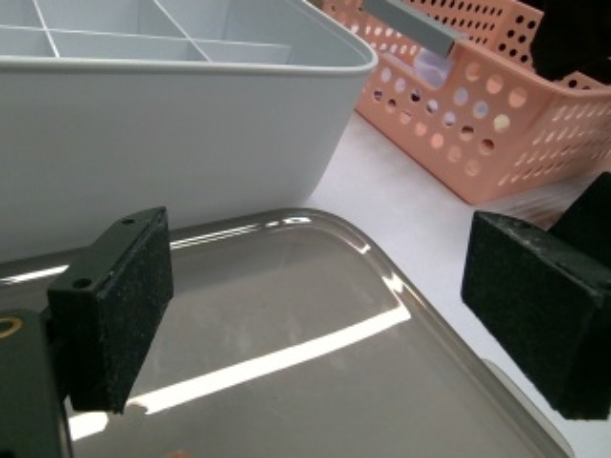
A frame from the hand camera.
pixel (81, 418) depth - 11.3 cm
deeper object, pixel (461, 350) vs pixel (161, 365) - Pixel (461, 350)
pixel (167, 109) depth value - 12.6 cm
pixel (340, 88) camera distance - 16.2 cm
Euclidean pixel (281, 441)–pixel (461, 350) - 8.4 cm
